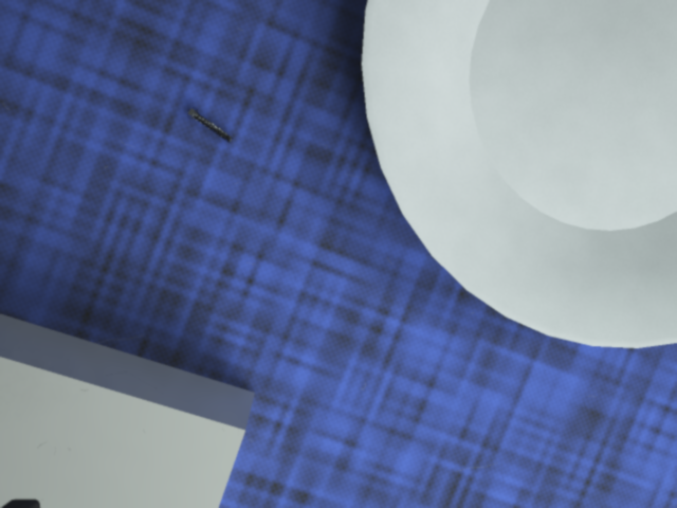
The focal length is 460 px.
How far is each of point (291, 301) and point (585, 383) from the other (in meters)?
0.14

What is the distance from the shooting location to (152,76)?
18.8 cm

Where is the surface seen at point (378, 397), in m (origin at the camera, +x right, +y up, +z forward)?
(0.018, -0.064, 0.205)

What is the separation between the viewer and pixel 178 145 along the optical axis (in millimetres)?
191

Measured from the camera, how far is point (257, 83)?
0.631ft

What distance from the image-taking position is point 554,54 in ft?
0.65

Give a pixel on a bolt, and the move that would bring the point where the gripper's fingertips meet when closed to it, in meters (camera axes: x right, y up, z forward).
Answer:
(209, 125), offset (-0.056, 0.095, 0.110)

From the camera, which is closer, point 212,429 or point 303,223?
point 212,429

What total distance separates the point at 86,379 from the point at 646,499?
9.95 inches

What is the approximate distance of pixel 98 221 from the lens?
19.0 centimetres

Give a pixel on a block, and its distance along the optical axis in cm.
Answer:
[110,425], 15.9 cm

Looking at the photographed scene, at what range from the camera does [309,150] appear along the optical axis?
0.20 metres

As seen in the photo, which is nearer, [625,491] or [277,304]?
[277,304]

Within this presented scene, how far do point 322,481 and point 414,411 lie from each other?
0.05m

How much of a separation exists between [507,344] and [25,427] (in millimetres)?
190

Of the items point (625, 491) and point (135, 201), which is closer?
point (135, 201)

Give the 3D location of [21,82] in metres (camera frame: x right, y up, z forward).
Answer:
(-0.126, 0.069, 0.184)

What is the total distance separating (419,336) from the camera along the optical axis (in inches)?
8.07

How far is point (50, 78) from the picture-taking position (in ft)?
0.61

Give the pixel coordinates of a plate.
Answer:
[536,155]
